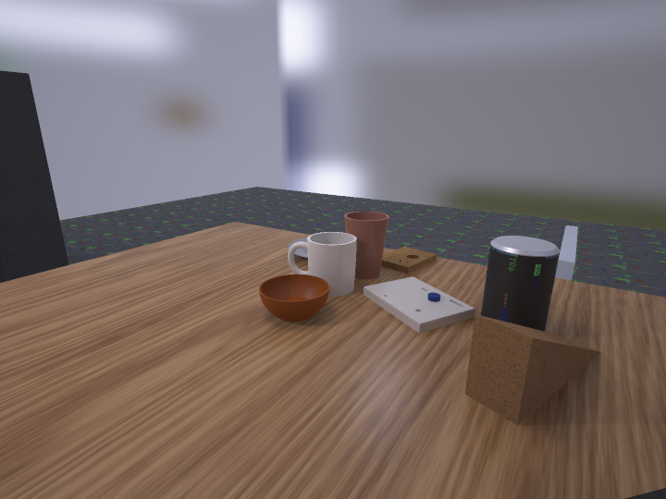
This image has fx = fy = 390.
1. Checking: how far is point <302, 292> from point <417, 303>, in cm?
16.2
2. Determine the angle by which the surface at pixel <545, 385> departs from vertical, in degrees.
0
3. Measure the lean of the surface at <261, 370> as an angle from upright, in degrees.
90
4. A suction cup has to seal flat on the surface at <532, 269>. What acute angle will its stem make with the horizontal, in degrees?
0
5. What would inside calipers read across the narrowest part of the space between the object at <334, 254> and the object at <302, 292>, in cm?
1.6
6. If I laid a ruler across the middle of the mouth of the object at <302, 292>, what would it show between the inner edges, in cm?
8.9
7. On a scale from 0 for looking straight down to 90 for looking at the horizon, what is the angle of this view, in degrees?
73
